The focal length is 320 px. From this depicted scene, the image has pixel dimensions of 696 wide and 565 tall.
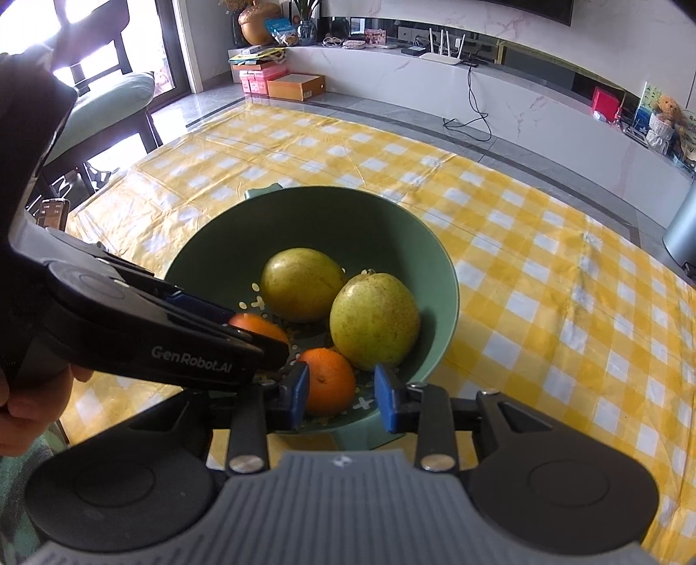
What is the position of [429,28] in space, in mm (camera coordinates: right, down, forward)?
(478, -1464, 1314)

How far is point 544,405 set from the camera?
216 mm

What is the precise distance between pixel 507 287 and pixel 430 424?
260 mm

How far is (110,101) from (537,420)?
1005 millimetres

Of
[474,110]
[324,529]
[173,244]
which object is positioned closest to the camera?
[324,529]

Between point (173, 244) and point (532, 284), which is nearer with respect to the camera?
point (532, 284)

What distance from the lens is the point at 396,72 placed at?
4.672 feet

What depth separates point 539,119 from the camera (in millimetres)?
1149

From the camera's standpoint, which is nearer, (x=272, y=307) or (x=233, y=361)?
(x=233, y=361)

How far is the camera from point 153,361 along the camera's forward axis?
0.085 m

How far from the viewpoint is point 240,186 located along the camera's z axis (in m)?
0.410

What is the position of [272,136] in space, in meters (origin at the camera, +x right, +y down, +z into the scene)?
(-0.120, -0.266, 0.502)

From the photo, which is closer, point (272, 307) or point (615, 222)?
point (272, 307)

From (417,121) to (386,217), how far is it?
1468mm

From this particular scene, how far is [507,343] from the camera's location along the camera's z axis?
25.4 centimetres

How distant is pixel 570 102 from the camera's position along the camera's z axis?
1.052m

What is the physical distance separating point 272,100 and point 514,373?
6.819 feet

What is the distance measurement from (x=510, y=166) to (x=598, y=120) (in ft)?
1.776

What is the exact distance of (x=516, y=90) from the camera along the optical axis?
112.6 centimetres

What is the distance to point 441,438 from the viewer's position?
0.217 ft

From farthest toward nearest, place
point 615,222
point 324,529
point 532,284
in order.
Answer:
1. point 615,222
2. point 532,284
3. point 324,529

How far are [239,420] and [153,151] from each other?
0.642 m

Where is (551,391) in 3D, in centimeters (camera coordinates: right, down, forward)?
(17.4, 8.3, 22.3)
